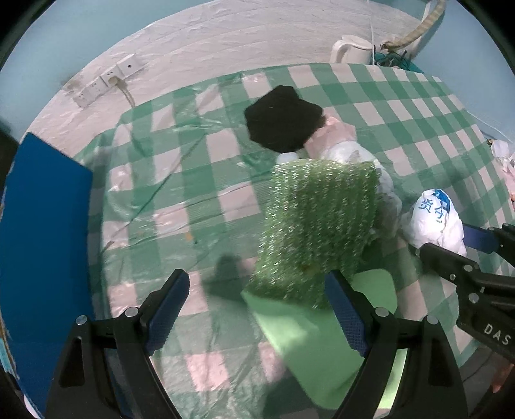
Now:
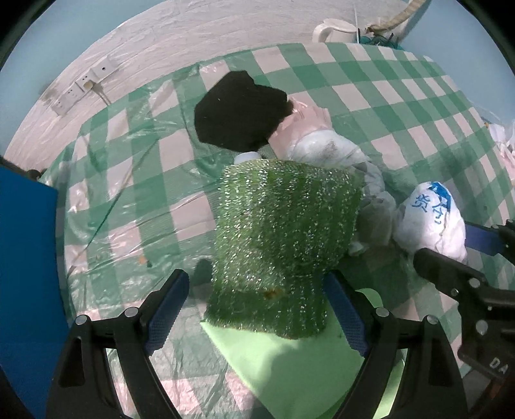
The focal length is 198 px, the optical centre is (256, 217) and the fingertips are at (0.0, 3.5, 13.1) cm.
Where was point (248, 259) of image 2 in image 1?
[291, 234]
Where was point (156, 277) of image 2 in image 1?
[201, 253]
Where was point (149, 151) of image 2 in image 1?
[198, 143]
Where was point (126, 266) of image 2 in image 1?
[170, 242]
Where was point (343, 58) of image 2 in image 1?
[363, 79]
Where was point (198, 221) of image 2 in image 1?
[244, 206]
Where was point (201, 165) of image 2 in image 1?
[247, 160]
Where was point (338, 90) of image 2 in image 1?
[358, 107]
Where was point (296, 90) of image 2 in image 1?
[324, 104]
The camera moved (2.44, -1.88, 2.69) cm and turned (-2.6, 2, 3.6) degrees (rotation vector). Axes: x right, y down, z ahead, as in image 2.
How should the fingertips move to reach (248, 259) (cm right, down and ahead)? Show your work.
In image 1: (291, 234)
Lens distortion: small
With the camera's turn undone = (291, 234) rotated by (2.6, -2, -3.6) degrees = (285, 223)
Disparity in x = 285 - 248 = 37 px
Pixels from centre = 285 - 256 = 29 px
Depth = (focal length · move right - pixels from centre · move ahead) / disparity = (198 · 2.44 - 29 · 2.69) / 37 = (483.12 - 78.01) / 37 = 405.11 / 37 = 10.9 cm
Right of the camera = (x - centre x) · depth / focal length = (248 - 256) · 10.9 / 198 = -0.4 cm
Down from the camera = (y - centre y) · depth / focal length = (259 - 217) · 10.9 / 198 = 2.3 cm
From the fingertips = (right, down, depth) - fingertips = (-0.4, 2.3, 10.9) - (0.0, 3.5, 13.1) = (-0.4, -1.2, -2.2) cm
Is that point where the fingertips would close? maybe
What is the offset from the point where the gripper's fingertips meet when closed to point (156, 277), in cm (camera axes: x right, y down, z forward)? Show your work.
In image 1: (201, 253)
Lens distortion: too large to triangulate
Depth by eye ≈ 12.3 cm
Right of the camera ≈ -7.0 cm
Down from the camera ≈ 4.3 cm
From the fingertips = (right, down, depth) - fingertips = (-7.0, 4.3, 12.3) - (0.0, 3.5, 13.1) = (-7.0, 0.8, -0.8) cm
Is that point where the fingertips would close? no
